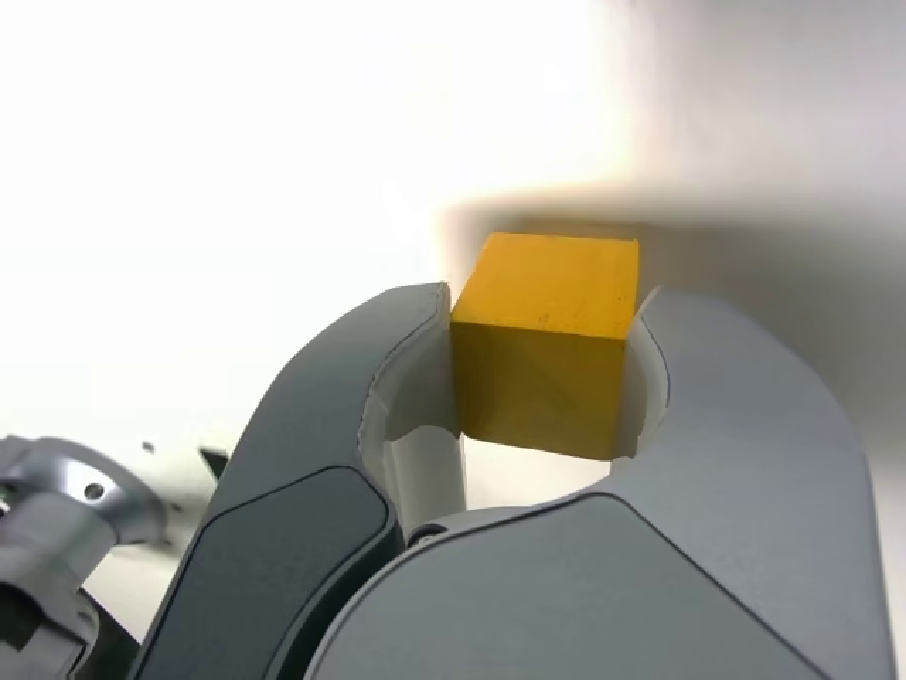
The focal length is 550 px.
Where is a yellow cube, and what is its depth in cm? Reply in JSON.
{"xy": [545, 376], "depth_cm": 11.1}
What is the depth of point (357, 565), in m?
0.064
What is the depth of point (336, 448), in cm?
7.8
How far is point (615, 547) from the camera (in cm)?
5.7
